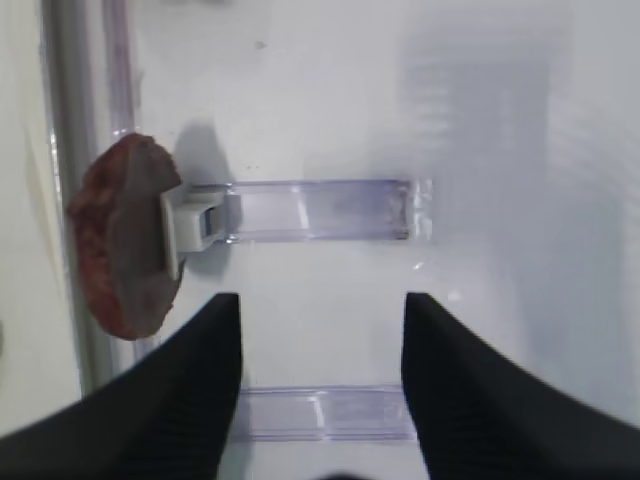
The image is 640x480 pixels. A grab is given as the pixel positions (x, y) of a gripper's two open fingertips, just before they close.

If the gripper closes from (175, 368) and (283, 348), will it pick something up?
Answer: No

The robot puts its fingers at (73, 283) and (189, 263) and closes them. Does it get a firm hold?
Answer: Yes

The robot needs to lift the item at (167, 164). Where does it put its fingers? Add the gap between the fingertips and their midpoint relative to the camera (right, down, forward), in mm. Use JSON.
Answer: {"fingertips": [[65, 271], [195, 254]], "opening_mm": 58, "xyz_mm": [-84, 17, 213]}

